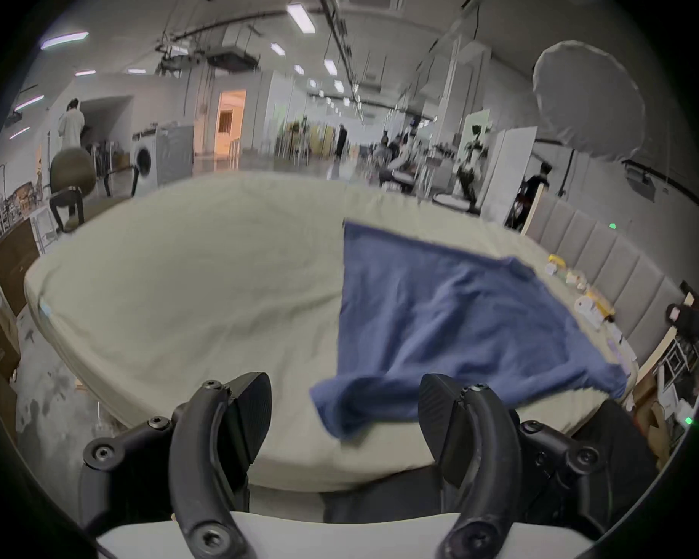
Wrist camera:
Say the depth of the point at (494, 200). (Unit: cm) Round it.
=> Its depth is about 277 centimetres.
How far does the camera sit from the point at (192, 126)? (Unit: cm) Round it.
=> 160 centimetres from the camera.
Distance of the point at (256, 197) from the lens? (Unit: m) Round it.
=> Approximately 0.59 metres.
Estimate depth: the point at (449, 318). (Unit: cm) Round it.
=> About 27 centimetres.
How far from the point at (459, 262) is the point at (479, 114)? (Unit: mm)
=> Straight line: 4542 millimetres.
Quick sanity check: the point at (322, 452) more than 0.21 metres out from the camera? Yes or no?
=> no
